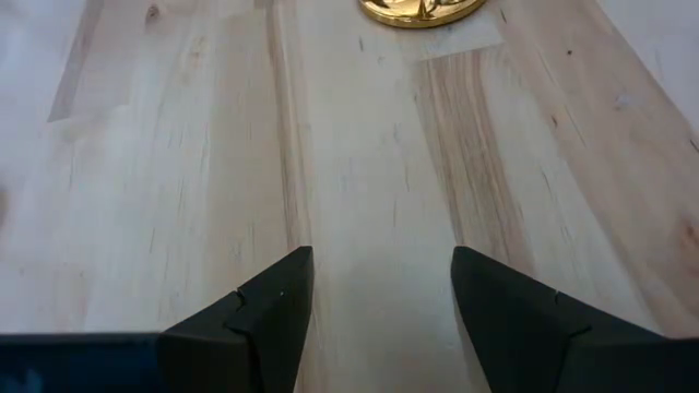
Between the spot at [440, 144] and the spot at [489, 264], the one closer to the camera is the spot at [489, 264].
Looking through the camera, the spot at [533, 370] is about 6.7 centimeters away.
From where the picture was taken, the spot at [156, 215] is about 13.8 centimeters away.
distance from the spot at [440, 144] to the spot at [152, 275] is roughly 11.5 centimeters
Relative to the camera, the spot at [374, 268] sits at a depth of 11.5 centimeters.
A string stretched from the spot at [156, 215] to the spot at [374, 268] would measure 8.8 centimeters.
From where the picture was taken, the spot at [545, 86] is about 13.5 centimeters away.
